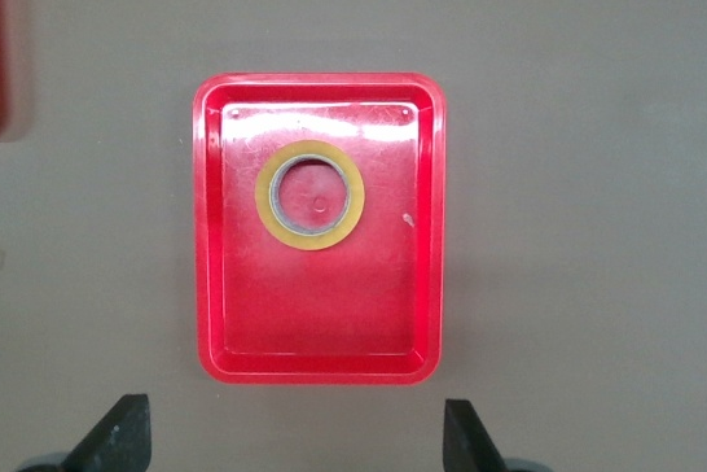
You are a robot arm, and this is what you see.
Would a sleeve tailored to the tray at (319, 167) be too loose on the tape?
yes

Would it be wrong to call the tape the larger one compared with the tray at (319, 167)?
yes

